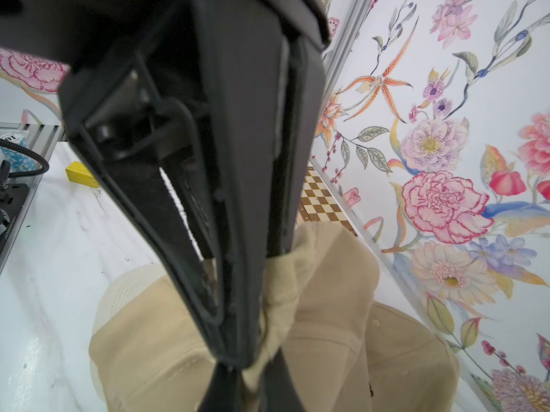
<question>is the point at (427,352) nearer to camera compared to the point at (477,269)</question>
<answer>yes</answer>
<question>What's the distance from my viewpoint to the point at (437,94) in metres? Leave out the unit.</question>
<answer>0.50</answer>
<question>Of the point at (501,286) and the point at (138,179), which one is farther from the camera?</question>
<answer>point at (501,286)</answer>
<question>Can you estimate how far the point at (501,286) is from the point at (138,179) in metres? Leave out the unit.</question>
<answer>0.57</answer>
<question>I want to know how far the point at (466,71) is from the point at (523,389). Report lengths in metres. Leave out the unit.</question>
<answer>0.50</answer>
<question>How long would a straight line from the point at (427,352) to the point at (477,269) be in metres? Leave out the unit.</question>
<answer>0.23</answer>
